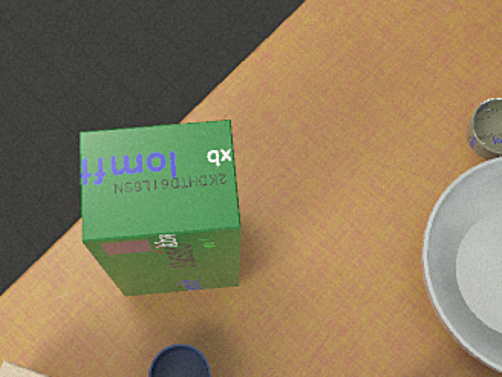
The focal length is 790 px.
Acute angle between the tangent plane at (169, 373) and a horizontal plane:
0 degrees
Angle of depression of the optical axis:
73 degrees
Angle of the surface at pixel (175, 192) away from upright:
90 degrees
